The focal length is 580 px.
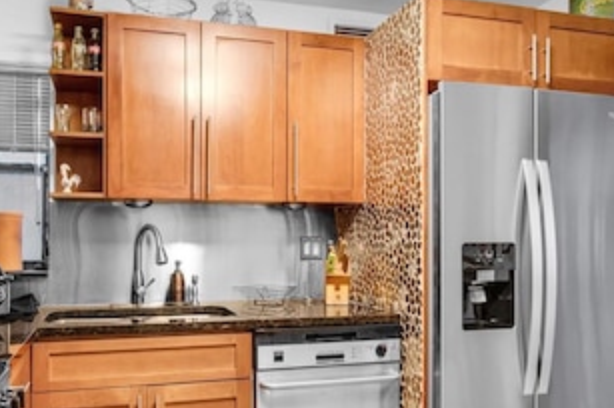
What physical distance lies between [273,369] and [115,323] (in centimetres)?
67

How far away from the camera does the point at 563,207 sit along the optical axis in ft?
8.28

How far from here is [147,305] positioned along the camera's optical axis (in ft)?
9.43

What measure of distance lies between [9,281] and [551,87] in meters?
2.53

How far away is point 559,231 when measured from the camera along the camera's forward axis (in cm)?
251

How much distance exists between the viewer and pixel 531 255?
243cm

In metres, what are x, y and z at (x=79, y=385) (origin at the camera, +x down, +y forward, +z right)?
(0.69, 2.10, -0.87)

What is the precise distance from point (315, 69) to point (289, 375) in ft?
4.90

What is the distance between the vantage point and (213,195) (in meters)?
2.71

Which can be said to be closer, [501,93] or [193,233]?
[501,93]

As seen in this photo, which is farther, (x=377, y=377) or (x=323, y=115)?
(x=323, y=115)

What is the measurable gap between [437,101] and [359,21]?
1.31m

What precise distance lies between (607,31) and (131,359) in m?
2.57

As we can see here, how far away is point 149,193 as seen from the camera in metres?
2.62

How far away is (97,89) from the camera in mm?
2796

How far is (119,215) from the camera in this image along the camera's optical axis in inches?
115

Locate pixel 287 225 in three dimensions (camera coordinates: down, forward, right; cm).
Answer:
(12, 319, -12)

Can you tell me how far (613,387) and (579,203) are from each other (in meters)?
0.82

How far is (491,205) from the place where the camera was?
2413mm

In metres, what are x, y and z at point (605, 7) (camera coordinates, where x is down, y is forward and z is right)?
(-0.92, 2.90, 1.39)
